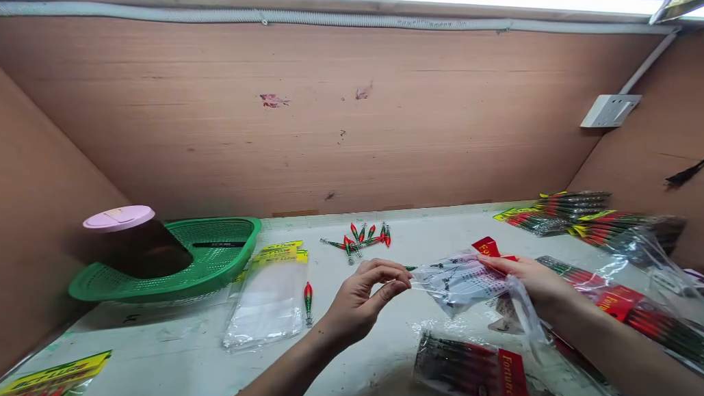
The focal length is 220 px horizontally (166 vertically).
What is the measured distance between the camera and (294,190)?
57.4 centimetres

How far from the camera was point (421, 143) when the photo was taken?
0.495 meters

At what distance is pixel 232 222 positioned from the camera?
1.968 ft

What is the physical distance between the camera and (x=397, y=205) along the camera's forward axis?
2.041 feet

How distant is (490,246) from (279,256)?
0.445 m

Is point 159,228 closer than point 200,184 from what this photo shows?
Yes

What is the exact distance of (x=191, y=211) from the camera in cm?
63.6

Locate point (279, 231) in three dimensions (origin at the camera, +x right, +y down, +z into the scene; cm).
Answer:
(-20.2, 12.8, 63.7)

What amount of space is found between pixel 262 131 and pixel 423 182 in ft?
1.350

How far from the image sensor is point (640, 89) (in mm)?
405

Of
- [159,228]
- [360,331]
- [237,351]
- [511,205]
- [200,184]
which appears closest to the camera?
[360,331]

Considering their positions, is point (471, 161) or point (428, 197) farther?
point (428, 197)

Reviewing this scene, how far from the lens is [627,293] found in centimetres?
28.7

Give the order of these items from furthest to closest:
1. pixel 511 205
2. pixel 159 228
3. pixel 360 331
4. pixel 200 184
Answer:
pixel 511 205, pixel 200 184, pixel 159 228, pixel 360 331

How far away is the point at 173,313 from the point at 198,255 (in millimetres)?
192

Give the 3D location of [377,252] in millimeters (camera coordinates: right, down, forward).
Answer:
(65, 177, 512)

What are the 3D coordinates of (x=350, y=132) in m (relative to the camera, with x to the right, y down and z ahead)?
(0.002, -0.188, 0.473)

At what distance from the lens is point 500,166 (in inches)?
21.47

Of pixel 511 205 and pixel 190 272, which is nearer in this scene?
pixel 190 272

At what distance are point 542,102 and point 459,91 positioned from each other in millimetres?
211

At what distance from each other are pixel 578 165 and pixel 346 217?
0.711 m

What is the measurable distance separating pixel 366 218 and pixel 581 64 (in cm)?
66.5

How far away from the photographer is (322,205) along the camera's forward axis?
1.983ft
